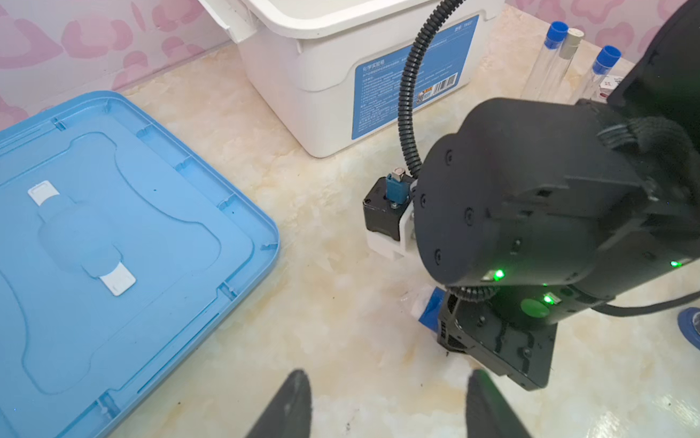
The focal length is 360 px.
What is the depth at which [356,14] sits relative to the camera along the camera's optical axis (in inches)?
11.01

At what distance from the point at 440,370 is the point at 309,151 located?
0.255m

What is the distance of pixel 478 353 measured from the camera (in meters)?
0.217

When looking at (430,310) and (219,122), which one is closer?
(430,310)

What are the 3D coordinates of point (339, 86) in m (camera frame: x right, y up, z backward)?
(-0.010, 0.122, -0.344)

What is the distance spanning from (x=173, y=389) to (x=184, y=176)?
200mm

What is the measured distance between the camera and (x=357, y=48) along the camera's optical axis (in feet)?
1.042

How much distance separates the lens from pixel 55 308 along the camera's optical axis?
332 millimetres

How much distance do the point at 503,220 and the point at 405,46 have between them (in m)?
0.292

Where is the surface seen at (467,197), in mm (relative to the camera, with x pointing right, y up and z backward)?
(43, 8, -126)

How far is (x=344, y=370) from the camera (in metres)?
0.308

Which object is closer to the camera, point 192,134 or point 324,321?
point 324,321

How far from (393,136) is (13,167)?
0.413 metres

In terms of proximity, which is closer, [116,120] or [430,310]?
[430,310]

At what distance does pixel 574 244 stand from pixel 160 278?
1.103 feet

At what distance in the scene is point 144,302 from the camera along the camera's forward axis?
33.5 centimetres

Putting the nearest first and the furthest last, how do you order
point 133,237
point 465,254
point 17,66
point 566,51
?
point 465,254
point 566,51
point 133,237
point 17,66

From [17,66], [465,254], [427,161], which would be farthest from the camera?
[17,66]

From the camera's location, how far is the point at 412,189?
0.222 metres

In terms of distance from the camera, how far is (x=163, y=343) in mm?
316

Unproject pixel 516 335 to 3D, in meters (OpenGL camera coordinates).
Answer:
(0.102, -0.065, -0.215)

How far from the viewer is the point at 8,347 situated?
1.037 ft

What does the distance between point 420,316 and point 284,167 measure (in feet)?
0.723
